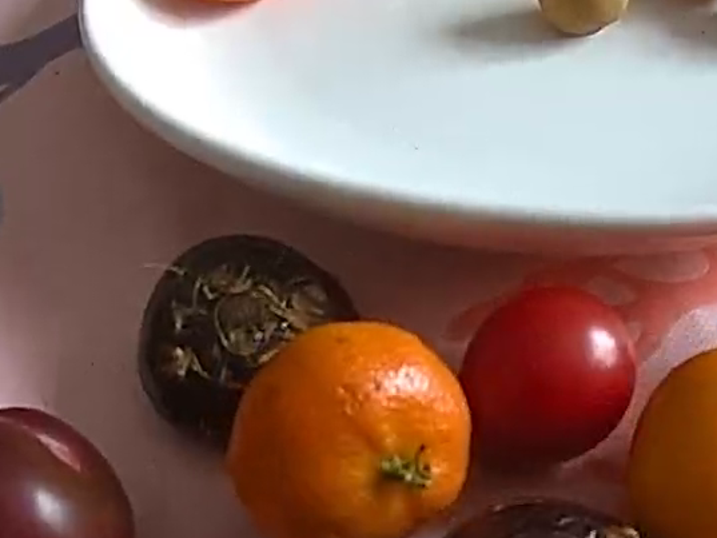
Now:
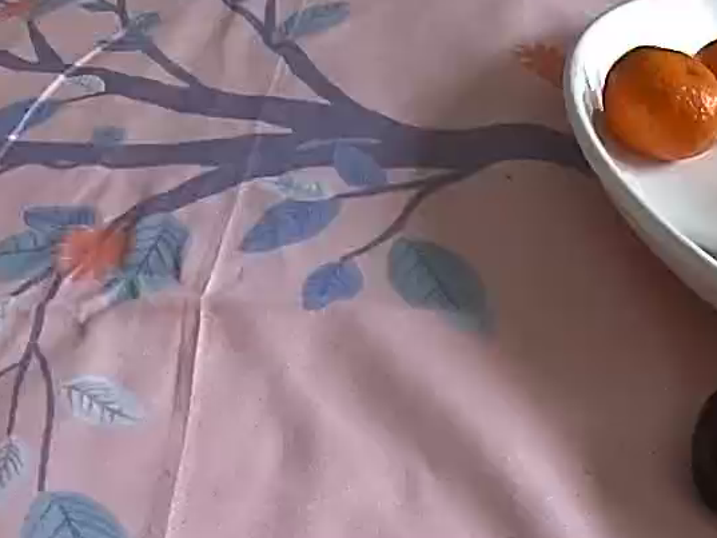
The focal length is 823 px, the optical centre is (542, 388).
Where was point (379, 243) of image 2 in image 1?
out of view
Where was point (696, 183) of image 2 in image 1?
[274, 18]
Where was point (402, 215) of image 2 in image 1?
out of view
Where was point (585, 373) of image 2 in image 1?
[70, 280]
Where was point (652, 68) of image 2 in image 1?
out of view
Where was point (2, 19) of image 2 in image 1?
out of view
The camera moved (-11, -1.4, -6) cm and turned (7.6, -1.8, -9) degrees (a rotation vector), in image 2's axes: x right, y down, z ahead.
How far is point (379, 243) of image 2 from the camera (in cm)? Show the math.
Match in image 1: out of view, so can't triangulate
Depth ≈ 24.8 cm
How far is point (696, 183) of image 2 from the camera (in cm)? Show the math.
Match in image 1: (274, 18)
Lens distortion: too large to triangulate
Depth ≈ 28.5 cm
